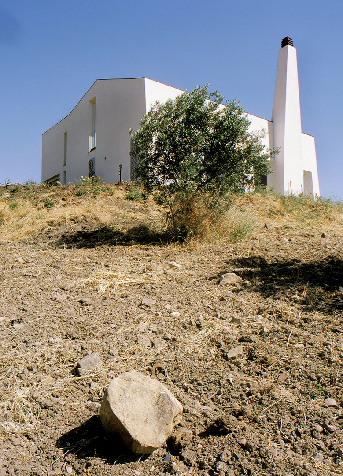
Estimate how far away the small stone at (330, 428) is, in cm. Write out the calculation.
Edges: (323, 426), (336, 429)
Real size ≈ 9.0 cm
Size in pixels = √((336 - 323)² + (429 - 426)²) = 13 px
Focal length ≈ 360 px
Depth = focal length × real size / size in pixels = 360 × 9.0 / 13 = 249.2 cm
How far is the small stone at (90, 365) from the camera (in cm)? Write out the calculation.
Edges: (76, 370), (100, 357)
Real size ≈ 22.9 cm
Size in pixels = √((100 - 76)² + (370 - 357)²) = 27 px
Depth = focal length × real size / size in pixels = 360 × 22.9 / 27 = 305.3 cm
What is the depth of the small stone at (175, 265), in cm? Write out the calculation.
Edges: (167, 264), (182, 266)
Real size ≈ 21.3 cm
Size in pixels = √((182 - 167)² + (266 - 264)²) = 15 px
Depth = focal length × real size / size in pixels = 360 × 21.3 / 15 = 511.2 cm
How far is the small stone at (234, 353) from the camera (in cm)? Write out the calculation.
Edges: (226, 356), (242, 350)
Real size ≈ 15.3 cm
Size in pixels = √((242 - 226)² + (356 - 350)²) = 17 px
Depth = focal length × real size / size in pixels = 360 × 15.3 / 17 = 324.0 cm
